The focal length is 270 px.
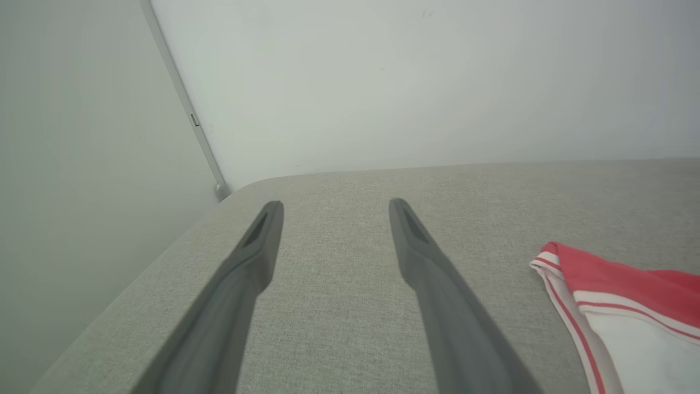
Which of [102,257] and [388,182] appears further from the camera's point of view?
[102,257]

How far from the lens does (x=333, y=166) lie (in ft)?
2.527

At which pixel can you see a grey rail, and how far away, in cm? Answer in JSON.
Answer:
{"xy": [186, 109], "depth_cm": 76.6}

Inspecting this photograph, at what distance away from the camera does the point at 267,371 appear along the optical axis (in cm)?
20.7

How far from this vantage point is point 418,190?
1.319 feet

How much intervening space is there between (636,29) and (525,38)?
0.198 m

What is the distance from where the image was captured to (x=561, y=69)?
0.527 metres

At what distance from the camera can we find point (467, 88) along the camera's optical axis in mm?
587

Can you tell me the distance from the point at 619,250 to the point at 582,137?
455 millimetres

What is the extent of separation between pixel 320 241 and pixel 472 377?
287mm

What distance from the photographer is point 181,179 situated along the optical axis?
2.470 feet

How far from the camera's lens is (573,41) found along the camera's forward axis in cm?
50.0

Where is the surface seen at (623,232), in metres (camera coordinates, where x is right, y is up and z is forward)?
(0.277, -0.046, 0.259)

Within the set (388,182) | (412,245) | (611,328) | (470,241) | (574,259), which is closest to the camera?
(412,245)

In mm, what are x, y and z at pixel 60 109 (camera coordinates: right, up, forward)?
(-557, 152, 483)

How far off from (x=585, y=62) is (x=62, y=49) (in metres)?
1.029

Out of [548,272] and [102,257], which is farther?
[102,257]

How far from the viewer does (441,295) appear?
67mm
